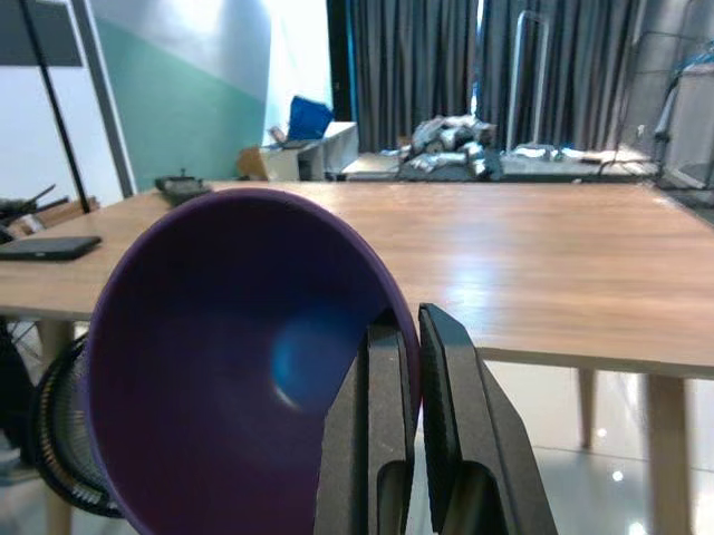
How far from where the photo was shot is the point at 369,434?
63 millimetres

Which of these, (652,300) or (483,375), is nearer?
(483,375)

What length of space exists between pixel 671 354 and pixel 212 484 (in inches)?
16.00

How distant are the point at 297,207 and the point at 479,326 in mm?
369

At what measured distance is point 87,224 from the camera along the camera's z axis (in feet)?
2.743

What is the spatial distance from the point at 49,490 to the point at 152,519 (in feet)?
2.917

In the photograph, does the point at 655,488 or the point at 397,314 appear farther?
the point at 655,488

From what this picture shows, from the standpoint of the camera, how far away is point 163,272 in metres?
0.108

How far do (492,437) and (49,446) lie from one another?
32.92 inches

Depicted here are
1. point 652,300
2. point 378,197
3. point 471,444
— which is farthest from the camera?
point 378,197

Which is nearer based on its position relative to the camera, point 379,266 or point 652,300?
point 379,266

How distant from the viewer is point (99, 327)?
102 millimetres

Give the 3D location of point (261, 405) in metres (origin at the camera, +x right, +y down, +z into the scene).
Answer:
(-0.029, 0.044, 0.136)

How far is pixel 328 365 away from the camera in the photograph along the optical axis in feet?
0.443

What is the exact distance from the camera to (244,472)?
12.1 centimetres

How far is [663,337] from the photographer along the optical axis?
0.402 metres

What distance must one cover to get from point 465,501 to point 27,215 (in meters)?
1.350

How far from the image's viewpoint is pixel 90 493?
0.714 m

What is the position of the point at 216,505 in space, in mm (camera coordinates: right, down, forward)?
(-34, 59, 107)

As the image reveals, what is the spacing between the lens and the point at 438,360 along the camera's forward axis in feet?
0.251

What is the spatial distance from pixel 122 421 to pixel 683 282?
1.854 ft

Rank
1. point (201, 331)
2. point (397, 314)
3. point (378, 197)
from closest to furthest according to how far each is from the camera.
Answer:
point (397, 314)
point (201, 331)
point (378, 197)

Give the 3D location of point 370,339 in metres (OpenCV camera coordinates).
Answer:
(0.002, 0.014, 0.081)
